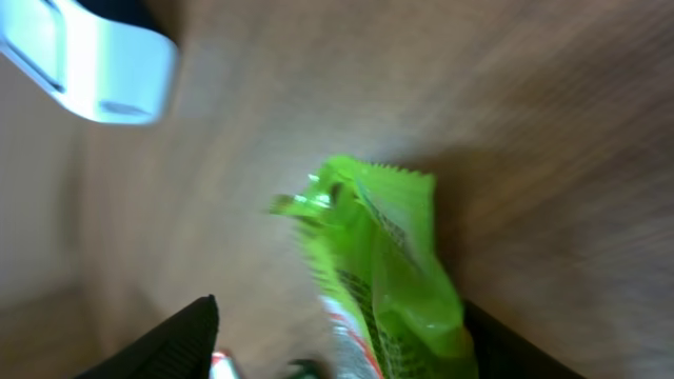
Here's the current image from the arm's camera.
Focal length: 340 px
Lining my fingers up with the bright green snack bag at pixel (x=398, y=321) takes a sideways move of 16 mm right.
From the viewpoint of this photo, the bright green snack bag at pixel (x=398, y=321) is 85 mm away.
